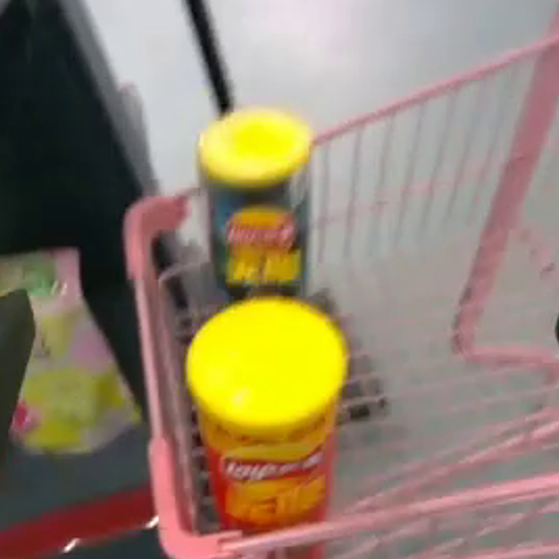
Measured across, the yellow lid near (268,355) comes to 6.8 cm.
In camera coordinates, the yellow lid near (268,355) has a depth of 29.1 cm.
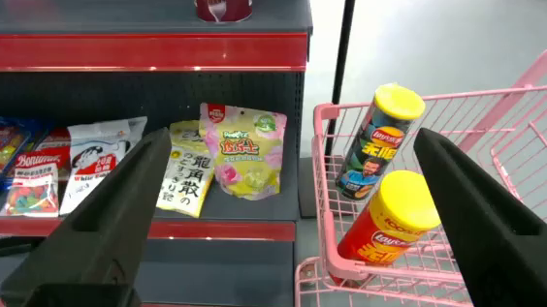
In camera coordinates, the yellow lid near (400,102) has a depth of 44.4 cm.
